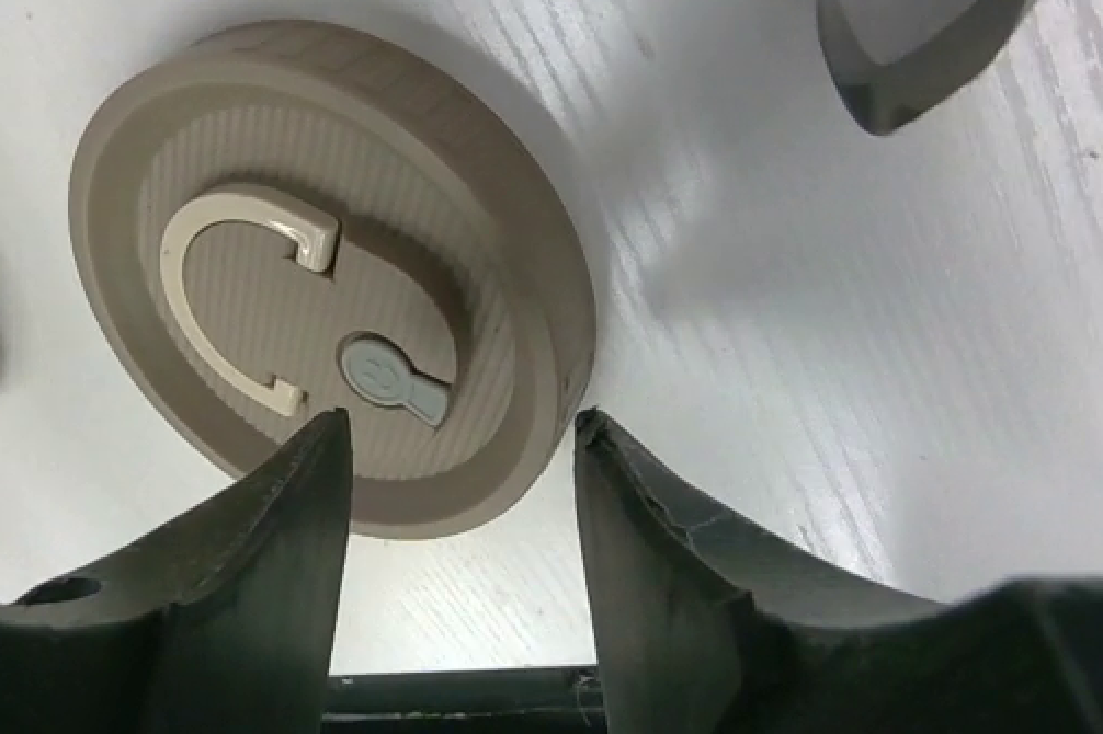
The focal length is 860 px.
Quick check: width of the beige lid @ column 312, row 228?
102 mm
Can you tell how far the beige lid @ column 312, row 228 is from the camera?
158 mm
